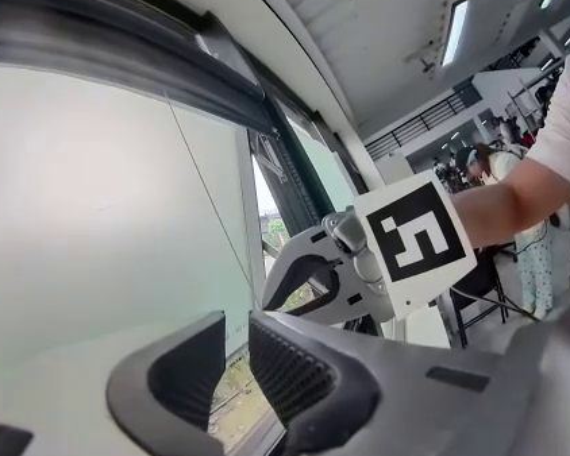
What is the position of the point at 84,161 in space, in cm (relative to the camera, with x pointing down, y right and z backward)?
(-12.3, -36.2, -24.9)

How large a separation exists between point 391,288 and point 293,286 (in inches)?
4.25

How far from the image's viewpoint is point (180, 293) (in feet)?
1.425

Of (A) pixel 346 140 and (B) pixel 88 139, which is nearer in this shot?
(B) pixel 88 139

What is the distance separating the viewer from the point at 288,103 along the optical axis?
167.1 cm

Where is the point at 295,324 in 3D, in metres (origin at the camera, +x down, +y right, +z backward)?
(0.045, 0.006, -0.093)

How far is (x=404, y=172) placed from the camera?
277.9 centimetres

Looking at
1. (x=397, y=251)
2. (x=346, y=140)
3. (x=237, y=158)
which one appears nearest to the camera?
(x=397, y=251)

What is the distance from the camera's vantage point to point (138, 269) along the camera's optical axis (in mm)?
346

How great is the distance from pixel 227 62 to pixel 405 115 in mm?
4481

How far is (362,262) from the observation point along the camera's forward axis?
16.6 centimetres

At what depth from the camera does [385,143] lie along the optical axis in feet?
13.775

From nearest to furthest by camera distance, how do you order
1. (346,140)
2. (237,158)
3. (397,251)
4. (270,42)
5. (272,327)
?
(272,327) → (397,251) → (237,158) → (270,42) → (346,140)

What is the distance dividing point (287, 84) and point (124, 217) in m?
1.782

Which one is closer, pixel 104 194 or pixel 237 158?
pixel 104 194

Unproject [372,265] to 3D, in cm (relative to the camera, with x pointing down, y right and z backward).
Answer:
(3.0, 7.0, -16.3)

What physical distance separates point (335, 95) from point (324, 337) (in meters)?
2.732

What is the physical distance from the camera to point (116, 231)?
1.012 ft

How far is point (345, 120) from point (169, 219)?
3044 millimetres

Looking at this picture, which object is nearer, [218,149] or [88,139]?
[88,139]

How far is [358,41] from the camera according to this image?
166.2 cm

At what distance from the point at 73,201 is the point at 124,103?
9.91 inches

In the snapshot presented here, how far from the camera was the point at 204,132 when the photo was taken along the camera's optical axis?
1.750 ft
